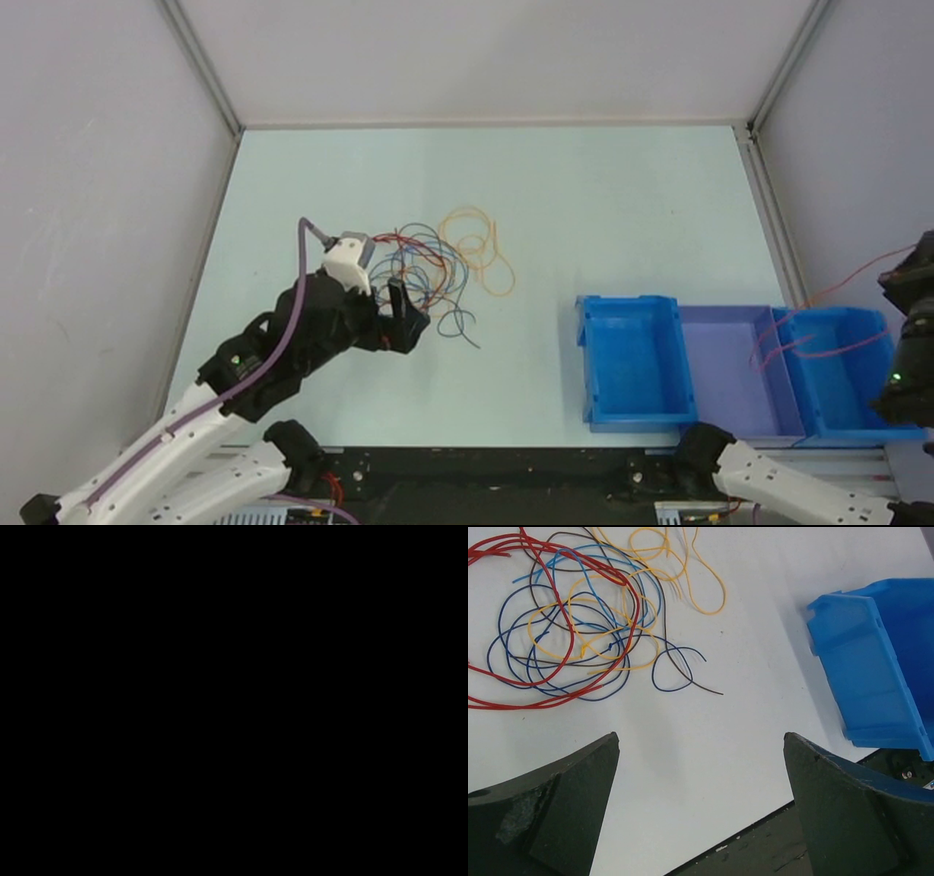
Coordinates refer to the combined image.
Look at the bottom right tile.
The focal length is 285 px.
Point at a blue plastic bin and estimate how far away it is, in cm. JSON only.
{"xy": [876, 672], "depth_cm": 35.2}
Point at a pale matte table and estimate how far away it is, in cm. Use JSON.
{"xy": [745, 746], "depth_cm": 37.1}
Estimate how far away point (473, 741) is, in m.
0.276
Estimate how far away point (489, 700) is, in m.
0.285
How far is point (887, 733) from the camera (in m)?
0.365
